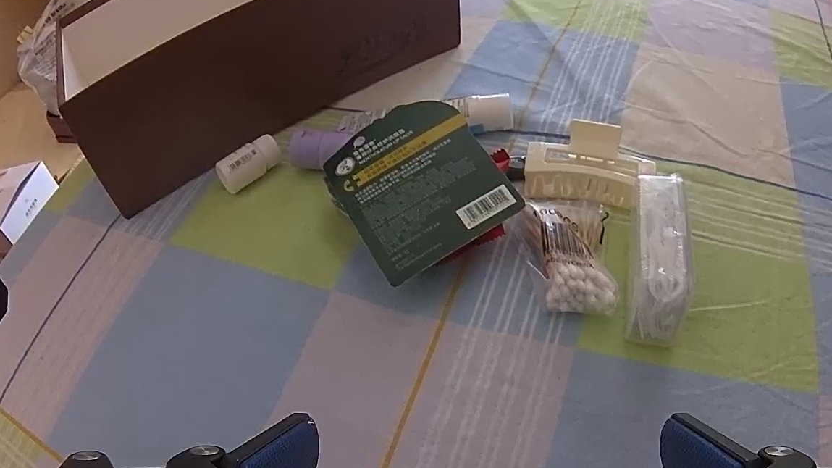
Which way should I slide the picture under the crop box to centre the empty brown box located at (269, 75), left or right?
a) left
b) right
b
Would a rightward swipe starting at the lilac tube, as seen by the camera, head toward the cream hair clip?
a) no
b) yes
b
Suppose the picture is rotated 270 degrees counterclockwise. Is the empty brown box located at (269, 75) then in the bottom or top half?
a) top
b) bottom
a
For someone standing in front of the camera and facing it, is the cream hair clip to their right or left?
a) right
b) left
b
